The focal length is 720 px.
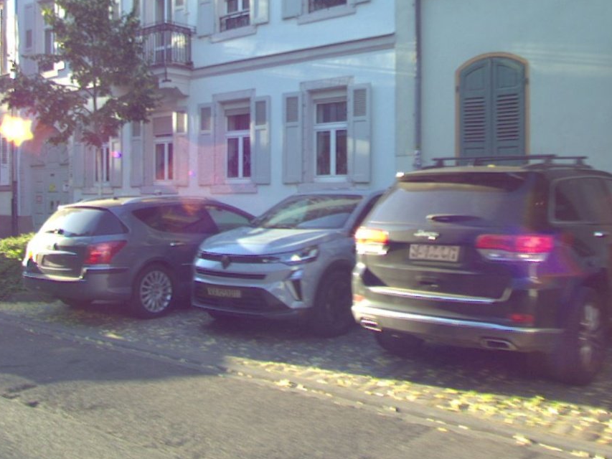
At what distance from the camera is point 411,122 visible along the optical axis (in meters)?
13.4

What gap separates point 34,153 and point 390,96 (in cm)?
1318

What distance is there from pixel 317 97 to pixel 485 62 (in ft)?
12.5

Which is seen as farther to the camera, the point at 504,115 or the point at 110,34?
the point at 504,115

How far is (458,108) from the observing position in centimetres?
1287

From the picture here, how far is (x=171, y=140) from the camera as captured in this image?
18.0m

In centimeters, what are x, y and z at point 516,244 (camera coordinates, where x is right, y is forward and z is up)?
(153, 533, -10)

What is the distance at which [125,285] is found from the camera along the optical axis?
8.29 metres

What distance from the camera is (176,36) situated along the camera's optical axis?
1731 cm

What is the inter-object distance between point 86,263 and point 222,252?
174 cm

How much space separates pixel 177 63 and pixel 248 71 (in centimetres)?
234

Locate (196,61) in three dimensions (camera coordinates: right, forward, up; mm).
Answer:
(-2618, 16924, 3943)

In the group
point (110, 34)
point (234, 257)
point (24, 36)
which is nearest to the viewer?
point (234, 257)

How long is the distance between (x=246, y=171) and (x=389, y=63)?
177 inches

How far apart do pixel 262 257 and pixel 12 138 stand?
1765 cm

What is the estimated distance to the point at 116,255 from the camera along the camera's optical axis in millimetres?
8302

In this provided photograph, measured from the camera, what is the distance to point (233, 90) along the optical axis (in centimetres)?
1626

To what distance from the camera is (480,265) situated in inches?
216

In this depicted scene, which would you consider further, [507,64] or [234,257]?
[507,64]

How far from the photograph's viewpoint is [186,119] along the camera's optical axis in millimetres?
17224

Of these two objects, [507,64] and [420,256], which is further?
[507,64]

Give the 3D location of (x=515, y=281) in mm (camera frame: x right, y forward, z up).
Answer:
(1519, 5321, -360)

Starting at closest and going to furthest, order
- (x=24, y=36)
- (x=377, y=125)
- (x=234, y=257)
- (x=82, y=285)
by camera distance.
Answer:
(x=234, y=257) → (x=82, y=285) → (x=377, y=125) → (x=24, y=36)
